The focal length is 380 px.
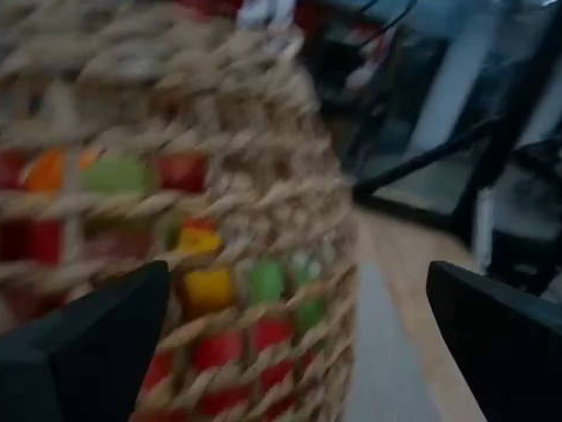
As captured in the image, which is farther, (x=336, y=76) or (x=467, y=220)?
(x=467, y=220)

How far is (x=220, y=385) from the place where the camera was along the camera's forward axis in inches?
6.30

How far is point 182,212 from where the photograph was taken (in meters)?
0.15

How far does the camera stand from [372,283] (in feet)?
1.70

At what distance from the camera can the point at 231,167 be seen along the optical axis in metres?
0.16

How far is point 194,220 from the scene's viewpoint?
0.15 m

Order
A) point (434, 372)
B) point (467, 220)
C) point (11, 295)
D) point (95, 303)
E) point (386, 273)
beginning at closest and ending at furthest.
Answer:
point (95, 303)
point (11, 295)
point (434, 372)
point (386, 273)
point (467, 220)

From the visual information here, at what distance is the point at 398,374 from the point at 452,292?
1.007 ft

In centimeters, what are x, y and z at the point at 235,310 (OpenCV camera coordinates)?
(-1.9, 4.2, 16.2)

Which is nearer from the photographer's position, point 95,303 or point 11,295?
point 95,303

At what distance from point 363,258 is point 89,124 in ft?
1.61

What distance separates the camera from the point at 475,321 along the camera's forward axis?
0.286 feet

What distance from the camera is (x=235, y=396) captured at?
0.17 meters

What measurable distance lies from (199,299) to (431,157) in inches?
27.44

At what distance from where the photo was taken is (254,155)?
17.2 cm

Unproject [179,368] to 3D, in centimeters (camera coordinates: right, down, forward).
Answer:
(-4.2, 6.5, 15.3)

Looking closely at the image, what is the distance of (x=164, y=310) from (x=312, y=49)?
0.54 m

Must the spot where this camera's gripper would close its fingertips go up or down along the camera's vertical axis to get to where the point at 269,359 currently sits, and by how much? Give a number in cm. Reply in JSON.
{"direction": "down", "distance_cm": 4.8}

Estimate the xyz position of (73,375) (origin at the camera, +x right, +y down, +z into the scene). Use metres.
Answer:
(-0.035, 0.027, 0.061)

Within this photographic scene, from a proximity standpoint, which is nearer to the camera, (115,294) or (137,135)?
(115,294)

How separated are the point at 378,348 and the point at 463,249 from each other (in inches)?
16.89

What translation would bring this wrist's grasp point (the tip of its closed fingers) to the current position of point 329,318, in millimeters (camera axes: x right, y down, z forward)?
(19, 37, 93)

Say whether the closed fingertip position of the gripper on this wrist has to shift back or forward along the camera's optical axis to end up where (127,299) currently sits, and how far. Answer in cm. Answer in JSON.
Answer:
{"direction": "back", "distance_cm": 3.1}

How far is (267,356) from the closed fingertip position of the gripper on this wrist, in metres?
0.08

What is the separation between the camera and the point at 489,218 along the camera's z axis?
71.5 centimetres

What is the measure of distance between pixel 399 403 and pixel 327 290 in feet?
0.65

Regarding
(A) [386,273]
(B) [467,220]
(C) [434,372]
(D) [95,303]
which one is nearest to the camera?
(D) [95,303]
